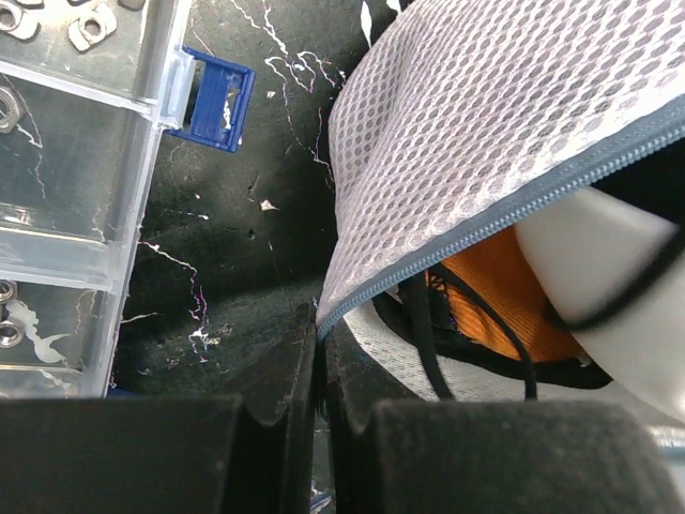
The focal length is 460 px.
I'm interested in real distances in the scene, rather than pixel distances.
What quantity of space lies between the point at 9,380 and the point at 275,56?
0.496 feet

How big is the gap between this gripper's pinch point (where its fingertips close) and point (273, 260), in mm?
56

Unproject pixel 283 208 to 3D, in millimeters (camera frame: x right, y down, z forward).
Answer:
(-25, -20, 192)

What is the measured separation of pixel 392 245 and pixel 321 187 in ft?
0.30

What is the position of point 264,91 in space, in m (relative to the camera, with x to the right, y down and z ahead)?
(-0.029, -0.062, 0.174)

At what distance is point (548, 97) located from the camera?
0.344ft

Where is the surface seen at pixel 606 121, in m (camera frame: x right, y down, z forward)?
(0.053, -0.027, 0.095)

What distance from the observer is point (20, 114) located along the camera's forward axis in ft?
0.45

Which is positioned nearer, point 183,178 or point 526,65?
point 526,65

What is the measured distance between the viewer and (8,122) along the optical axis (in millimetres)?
137

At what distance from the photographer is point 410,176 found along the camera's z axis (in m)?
0.12

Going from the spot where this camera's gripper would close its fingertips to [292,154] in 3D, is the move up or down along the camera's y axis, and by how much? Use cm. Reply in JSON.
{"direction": "up", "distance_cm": 6.0}

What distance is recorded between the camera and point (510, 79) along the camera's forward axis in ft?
0.37

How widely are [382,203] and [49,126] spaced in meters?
0.11

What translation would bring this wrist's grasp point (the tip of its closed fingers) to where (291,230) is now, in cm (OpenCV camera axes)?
(-1.4, -3.0, 4.8)

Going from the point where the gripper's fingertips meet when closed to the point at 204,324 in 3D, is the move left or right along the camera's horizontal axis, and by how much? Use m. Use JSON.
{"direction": "left", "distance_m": 0.050}

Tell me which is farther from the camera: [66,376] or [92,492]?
[66,376]

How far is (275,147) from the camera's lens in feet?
0.60

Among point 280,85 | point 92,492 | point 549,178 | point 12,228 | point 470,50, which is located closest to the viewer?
point 92,492

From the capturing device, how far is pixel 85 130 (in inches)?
5.91

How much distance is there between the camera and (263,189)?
0.609 feet

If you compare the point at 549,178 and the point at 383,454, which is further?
the point at 549,178

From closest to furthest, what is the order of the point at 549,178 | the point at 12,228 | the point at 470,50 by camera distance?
the point at 549,178, the point at 470,50, the point at 12,228

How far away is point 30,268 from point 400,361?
0.382 feet

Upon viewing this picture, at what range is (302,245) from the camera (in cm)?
20.1

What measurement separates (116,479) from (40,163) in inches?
5.96

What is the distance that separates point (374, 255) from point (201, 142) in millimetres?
69
